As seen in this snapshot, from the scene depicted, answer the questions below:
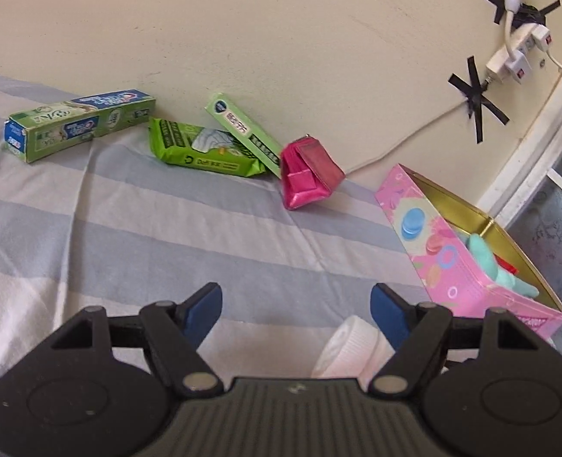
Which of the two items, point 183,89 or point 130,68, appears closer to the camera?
point 130,68

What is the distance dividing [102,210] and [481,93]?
24.73 inches

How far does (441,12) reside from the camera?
37.1 cm

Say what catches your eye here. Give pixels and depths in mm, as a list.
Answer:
- green wipes pack (204,147): 329 mm
- toothpaste box (83,128): 257 mm
- magenta pouch (310,171): 334 mm

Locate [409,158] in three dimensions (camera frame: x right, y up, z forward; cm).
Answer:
(23.9, 12.9, 55.7)

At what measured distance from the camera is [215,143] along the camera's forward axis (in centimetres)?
35.1

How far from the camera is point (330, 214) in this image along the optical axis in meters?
0.39

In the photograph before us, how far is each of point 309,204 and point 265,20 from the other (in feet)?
0.79

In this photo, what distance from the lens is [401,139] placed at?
523mm

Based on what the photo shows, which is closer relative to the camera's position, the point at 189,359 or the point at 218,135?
the point at 189,359

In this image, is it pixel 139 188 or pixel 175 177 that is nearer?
pixel 139 188

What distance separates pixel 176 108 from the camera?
15.56 inches

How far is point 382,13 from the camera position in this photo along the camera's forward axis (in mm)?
364

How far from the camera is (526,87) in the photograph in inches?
19.80

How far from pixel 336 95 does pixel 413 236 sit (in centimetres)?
23.0

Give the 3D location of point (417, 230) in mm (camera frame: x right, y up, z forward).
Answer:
(182, -4, 405)

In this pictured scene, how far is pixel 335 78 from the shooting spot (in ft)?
1.38

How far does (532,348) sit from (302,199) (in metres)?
0.29
